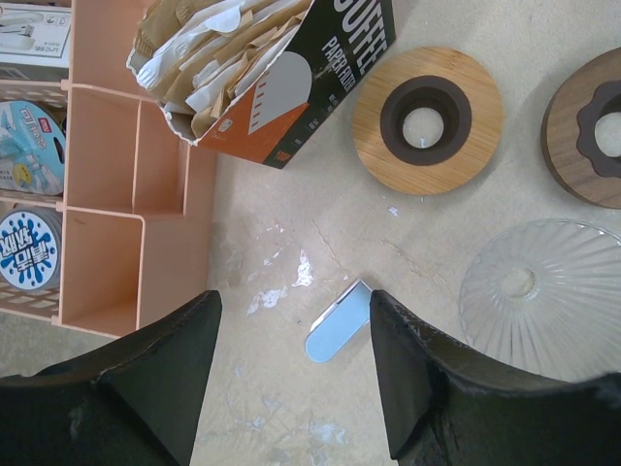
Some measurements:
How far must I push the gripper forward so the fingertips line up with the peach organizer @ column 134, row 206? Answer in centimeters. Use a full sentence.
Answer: Projected onto the approach axis, the distance from the fingertips to the peach organizer @ column 134, row 206 comes to 11.6 cm.
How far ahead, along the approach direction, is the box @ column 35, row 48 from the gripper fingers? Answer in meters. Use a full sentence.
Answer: Along the tool axis, the box @ column 35, row 48 sits beyond the tool tip by 0.222 m.
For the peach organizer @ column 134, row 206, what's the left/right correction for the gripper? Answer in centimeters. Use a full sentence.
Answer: The left/right gap between the gripper fingers and the peach organizer @ column 134, row 206 measures 12.0 cm to the left.
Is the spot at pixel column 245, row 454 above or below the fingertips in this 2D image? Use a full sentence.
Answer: In the 2D image, the spot at pixel column 245, row 454 is below the fingertips.
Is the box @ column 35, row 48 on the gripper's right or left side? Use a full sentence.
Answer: To grasp the box @ column 35, row 48, the jaws have to slide left.
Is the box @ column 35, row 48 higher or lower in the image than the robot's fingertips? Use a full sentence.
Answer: The box @ column 35, row 48 is higher in the image.
